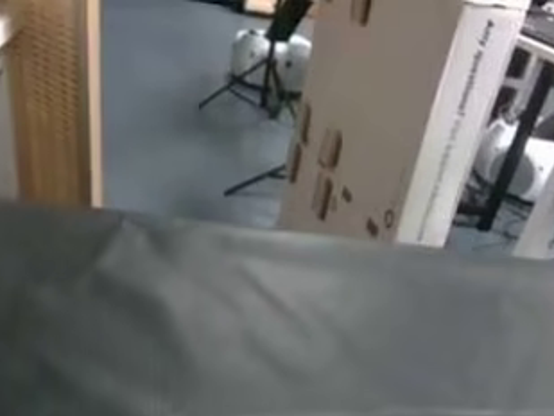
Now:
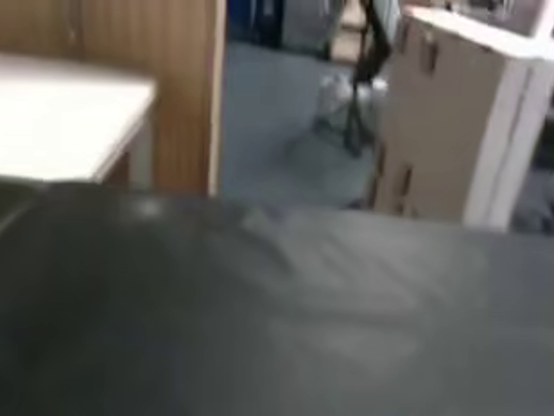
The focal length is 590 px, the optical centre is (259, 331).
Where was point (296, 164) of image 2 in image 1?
[209, 125]
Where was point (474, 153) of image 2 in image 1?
[421, 121]
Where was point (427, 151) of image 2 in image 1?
[361, 116]
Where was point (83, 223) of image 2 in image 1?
out of view
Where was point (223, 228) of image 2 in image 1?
[83, 245]
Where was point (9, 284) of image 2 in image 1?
out of view
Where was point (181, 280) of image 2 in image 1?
out of view
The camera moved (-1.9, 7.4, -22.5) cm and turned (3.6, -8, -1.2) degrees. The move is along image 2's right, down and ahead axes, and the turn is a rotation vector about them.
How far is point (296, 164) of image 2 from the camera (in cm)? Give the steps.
In image 1: (209, 125)
Lens distortion: small
Without the rotation = (209, 125) rotated by (-3.6, 8, 1.2) degrees = (296, 166)
Parallax in y = 166 - 164 = 2 px, too small to triangulate
Estimated depth ~ 342.2 cm
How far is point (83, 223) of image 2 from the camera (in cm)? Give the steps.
In image 1: out of view, so can't triangulate
Estimated depth ~ 57.9 cm
